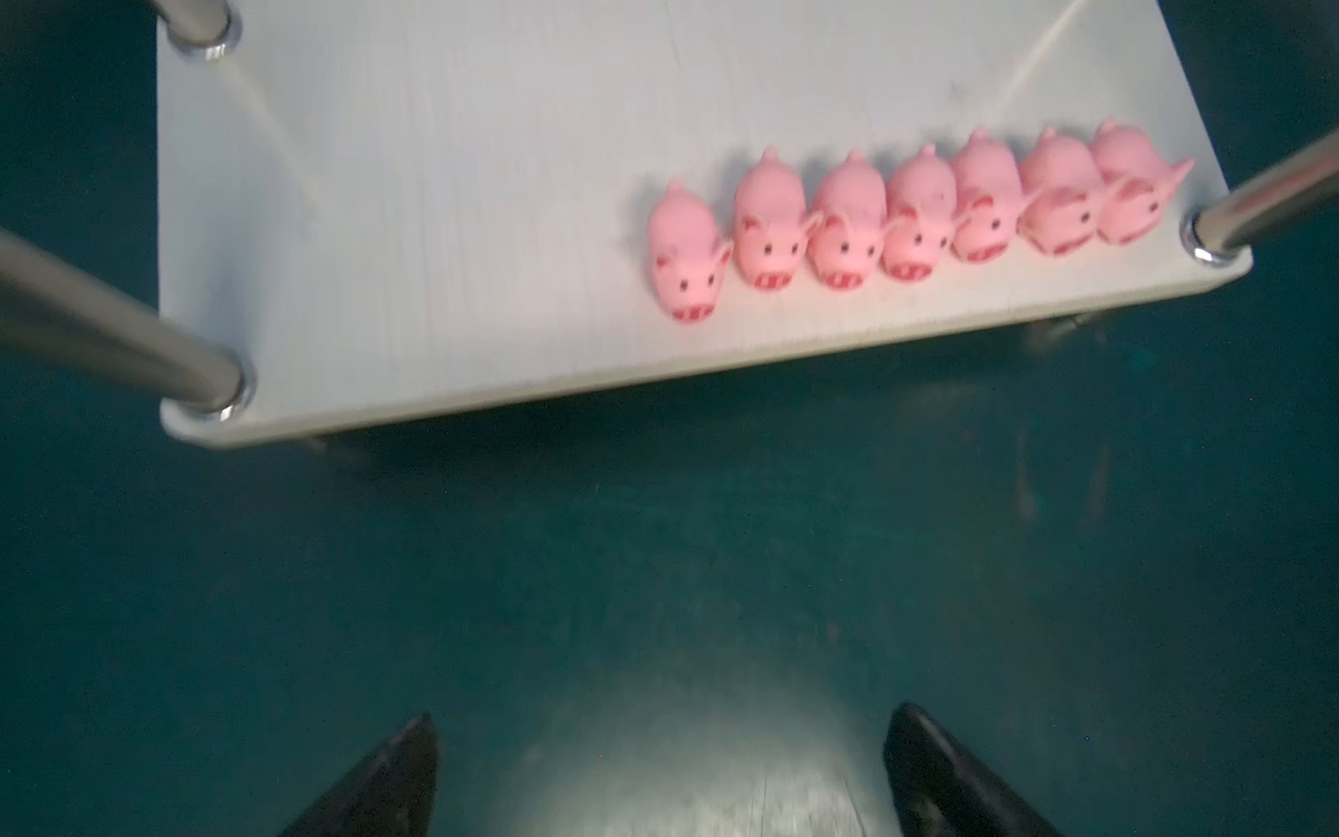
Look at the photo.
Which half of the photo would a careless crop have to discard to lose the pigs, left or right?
right
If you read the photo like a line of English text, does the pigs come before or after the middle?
after
